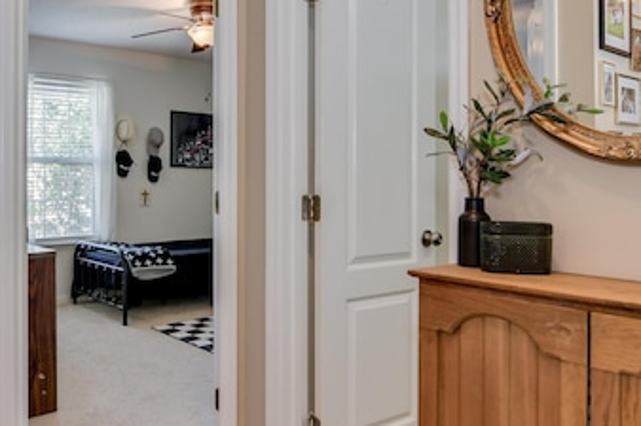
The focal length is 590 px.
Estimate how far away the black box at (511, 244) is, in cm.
117.8
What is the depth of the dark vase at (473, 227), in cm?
129.5
